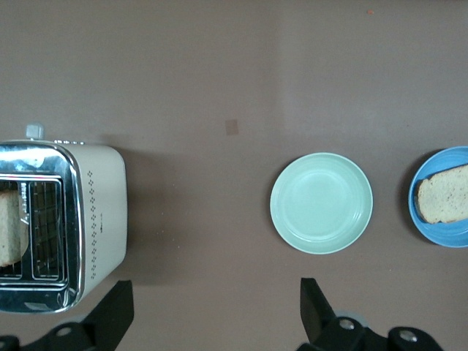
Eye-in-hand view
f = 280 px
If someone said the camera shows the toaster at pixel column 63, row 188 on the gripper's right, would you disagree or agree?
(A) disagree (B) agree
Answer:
(A)
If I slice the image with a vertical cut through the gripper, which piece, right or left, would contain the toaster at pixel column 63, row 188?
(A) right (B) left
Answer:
(B)
